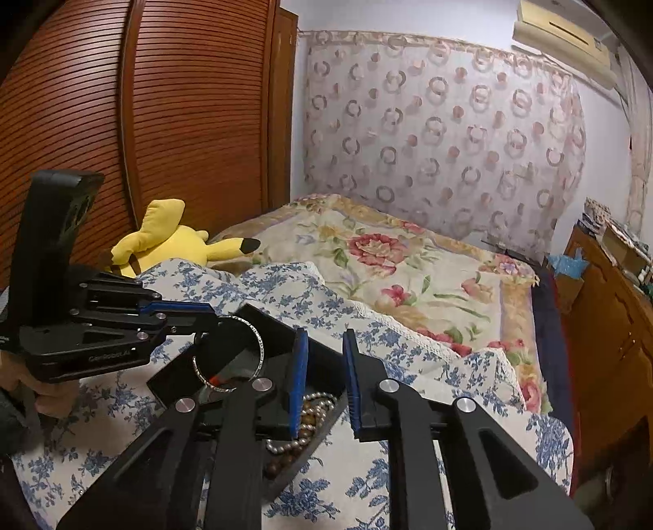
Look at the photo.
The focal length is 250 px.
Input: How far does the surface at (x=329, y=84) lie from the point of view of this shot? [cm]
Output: around 162.4cm
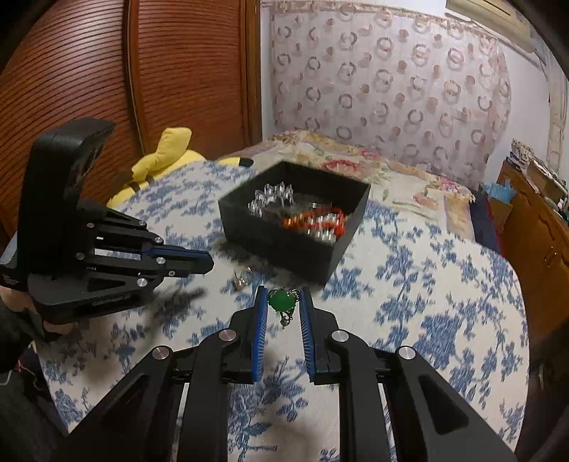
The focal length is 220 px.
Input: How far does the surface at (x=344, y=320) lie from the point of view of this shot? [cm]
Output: around 17.8cm
